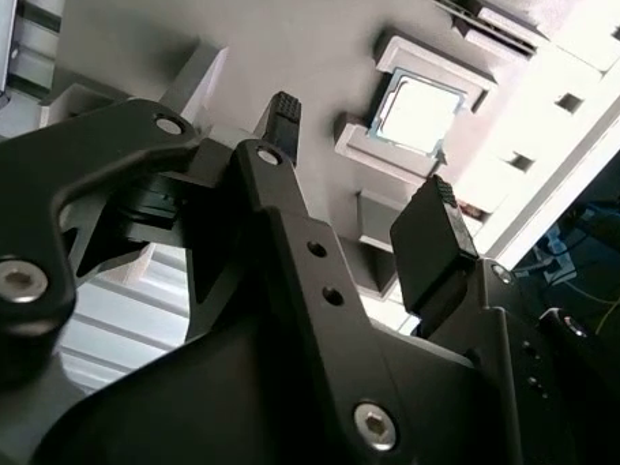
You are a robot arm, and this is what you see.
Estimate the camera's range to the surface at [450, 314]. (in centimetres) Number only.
12.7
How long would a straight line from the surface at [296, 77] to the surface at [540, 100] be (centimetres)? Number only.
12.7
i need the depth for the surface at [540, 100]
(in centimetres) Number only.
27.6
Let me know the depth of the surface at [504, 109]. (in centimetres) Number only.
27.2
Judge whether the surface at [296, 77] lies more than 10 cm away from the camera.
Yes.
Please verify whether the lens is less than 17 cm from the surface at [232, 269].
Yes.
